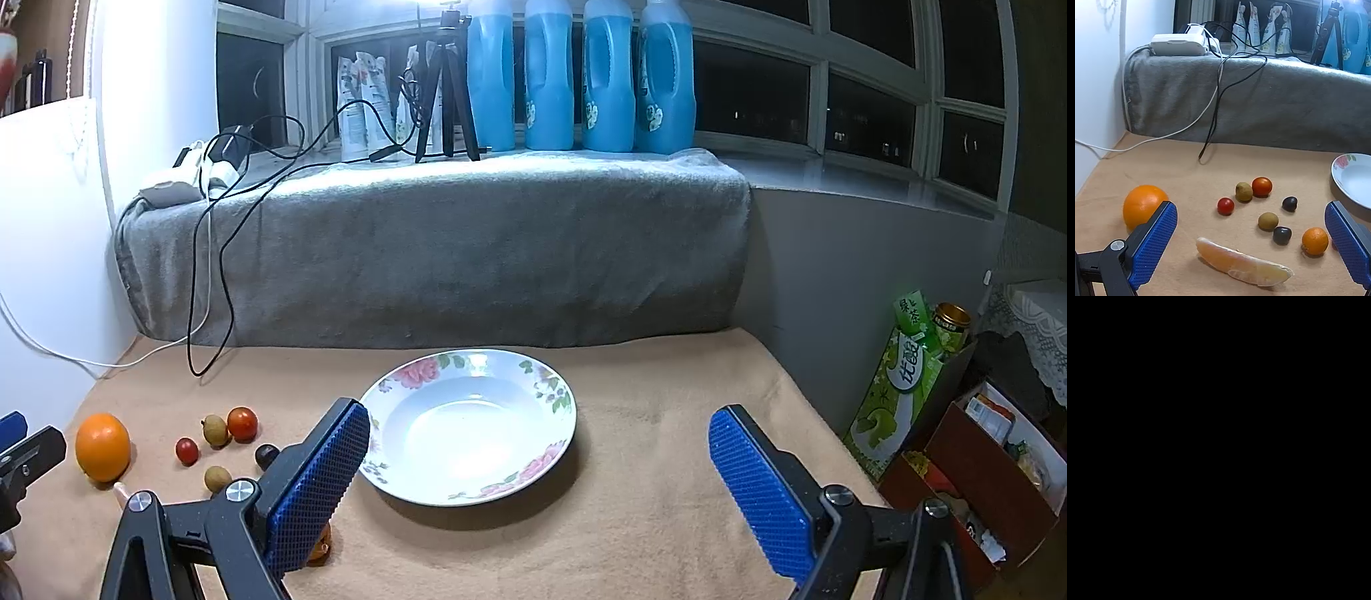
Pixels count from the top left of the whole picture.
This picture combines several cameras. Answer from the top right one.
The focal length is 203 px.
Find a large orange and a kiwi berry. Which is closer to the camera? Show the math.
Large orange: pixel (1141, 205), depth ≈ 21.4 cm
Kiwi berry: pixel (1244, 191), depth ≈ 30.4 cm
Compare the depths: 21.4 < 30.4
Answer: large orange
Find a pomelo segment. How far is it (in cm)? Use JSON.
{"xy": [1242, 261], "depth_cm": 18.9}
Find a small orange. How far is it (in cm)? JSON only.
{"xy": [1315, 240], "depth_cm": 22.1}
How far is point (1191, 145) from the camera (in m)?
0.439
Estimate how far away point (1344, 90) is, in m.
0.389
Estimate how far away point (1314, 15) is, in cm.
94.0
